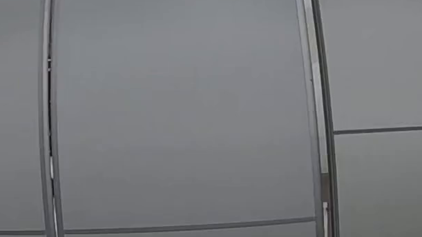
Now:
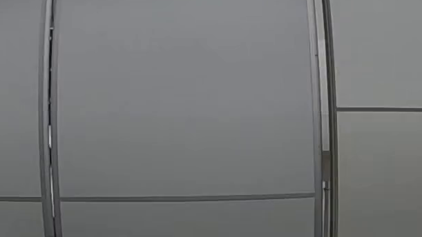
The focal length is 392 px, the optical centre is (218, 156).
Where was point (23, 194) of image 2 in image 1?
[27, 227]
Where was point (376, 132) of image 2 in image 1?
[375, 152]
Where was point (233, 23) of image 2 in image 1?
[228, 51]
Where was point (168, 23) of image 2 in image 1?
[164, 53]
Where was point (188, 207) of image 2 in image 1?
[191, 235]
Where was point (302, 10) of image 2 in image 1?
[295, 35]
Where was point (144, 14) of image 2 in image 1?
[140, 45]
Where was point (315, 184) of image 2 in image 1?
[316, 208]
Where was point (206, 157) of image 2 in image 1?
[206, 184]
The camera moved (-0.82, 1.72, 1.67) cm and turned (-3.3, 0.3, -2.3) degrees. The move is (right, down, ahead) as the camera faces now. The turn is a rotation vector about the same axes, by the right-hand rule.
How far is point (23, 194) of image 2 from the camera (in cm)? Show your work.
Match in image 1: (27, 227)
Lens distortion: too large to triangulate
Estimated depth ~ 137.1 cm
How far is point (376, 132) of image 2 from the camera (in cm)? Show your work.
Match in image 1: (375, 152)
Lens distortion: too large to triangulate
Estimated depth ~ 135.0 cm
